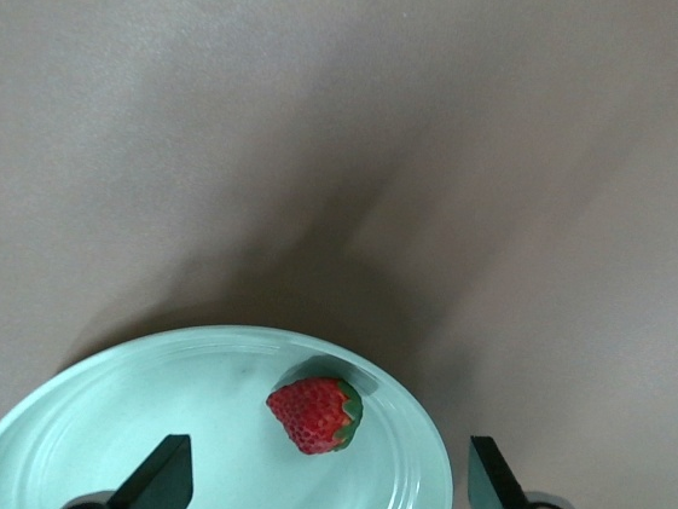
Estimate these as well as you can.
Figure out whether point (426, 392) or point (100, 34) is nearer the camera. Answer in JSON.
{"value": "point (100, 34)"}

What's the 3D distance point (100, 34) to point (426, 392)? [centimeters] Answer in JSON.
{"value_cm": 19.0}

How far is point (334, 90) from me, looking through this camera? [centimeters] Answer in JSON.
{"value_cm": 17.2}

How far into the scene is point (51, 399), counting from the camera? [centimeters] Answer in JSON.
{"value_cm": 17.1}

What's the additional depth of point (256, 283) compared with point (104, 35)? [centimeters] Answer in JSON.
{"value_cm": 3.2}

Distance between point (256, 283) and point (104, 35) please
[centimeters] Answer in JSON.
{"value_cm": 9.9}

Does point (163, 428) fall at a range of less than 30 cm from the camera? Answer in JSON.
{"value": true}

